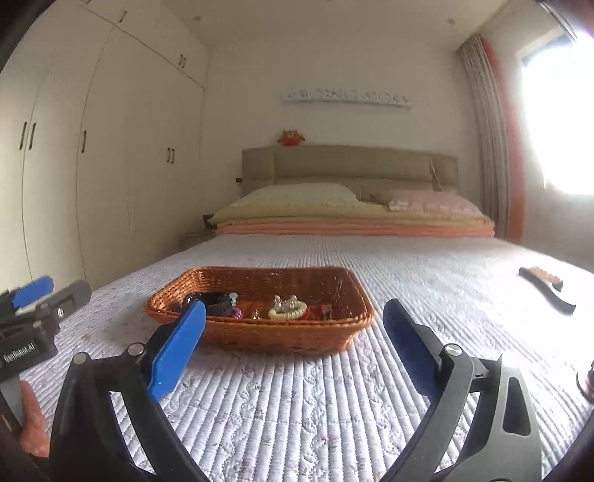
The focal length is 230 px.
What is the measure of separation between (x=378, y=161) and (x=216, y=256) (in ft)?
4.830

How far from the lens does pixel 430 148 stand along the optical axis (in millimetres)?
1699

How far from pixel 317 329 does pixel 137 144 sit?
1.615 m

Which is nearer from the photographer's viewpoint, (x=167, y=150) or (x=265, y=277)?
(x=265, y=277)

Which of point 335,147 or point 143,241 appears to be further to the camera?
point 335,147

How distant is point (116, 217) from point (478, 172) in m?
2.997

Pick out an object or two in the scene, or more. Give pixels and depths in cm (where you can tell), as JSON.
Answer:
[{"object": "purple coil tie", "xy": [237, 314]}, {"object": "black band", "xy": [212, 299]}, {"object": "pearl bracelet", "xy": [289, 315]}, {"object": "orange wicker basket", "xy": [260, 337], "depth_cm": 23.8}]

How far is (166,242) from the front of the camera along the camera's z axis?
62.08 inches

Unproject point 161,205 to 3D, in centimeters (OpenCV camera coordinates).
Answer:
(-102.1, -27.3, 150.9)

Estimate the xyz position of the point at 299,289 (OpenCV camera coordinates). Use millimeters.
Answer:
(5, 83, 387)

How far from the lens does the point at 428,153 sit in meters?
1.643

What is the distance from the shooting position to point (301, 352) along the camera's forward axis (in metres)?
0.252

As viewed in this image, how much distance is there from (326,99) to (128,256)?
1956 mm

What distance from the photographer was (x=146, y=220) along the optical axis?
1.350m

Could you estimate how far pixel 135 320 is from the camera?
30.0 cm

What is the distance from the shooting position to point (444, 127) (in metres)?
1.634

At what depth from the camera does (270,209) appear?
122.1cm

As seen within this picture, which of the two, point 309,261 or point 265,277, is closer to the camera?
point 265,277
